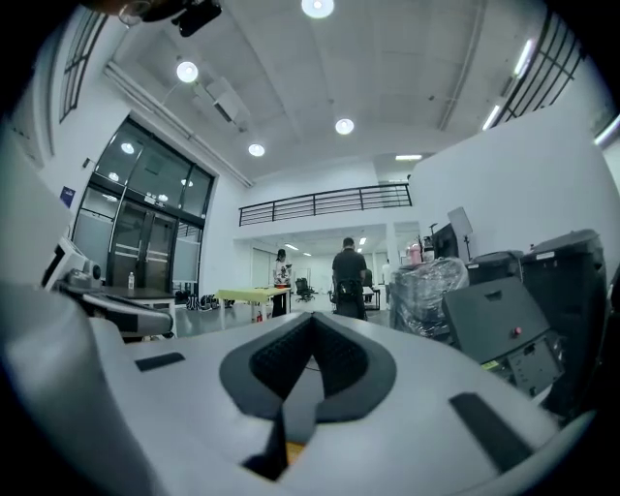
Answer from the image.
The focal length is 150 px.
Relative to the camera, point x=256, y=246 is deeper than point x=410, y=207 by 9.0 feet.
From where the picture was taken, point x=193, y=263 is about 12.5 feet away.
Looking through the camera, point x=338, y=178 is about 15.5 feet away.
